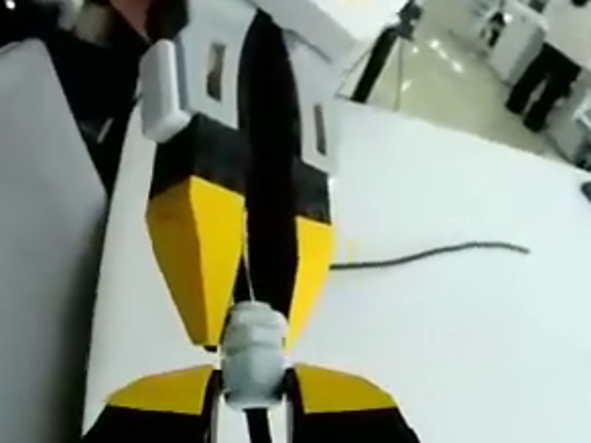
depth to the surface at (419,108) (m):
2.631
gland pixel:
(254,348)
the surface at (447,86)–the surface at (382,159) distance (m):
2.861
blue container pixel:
Not in this picture
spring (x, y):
Can't see any spring
